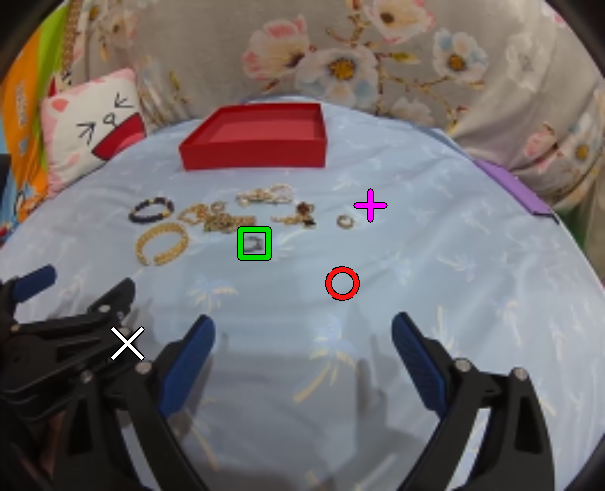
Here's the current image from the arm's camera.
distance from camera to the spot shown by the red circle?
18.2 cm, roughly.
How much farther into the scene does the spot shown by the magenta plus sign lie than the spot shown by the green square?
Around 6.0 cm deeper.
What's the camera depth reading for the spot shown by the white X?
I'd say 7.8 cm.
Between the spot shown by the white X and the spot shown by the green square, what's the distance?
Somewhere around 14.9 cm.
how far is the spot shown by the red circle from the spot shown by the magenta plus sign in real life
It comes to 13.5 cm.
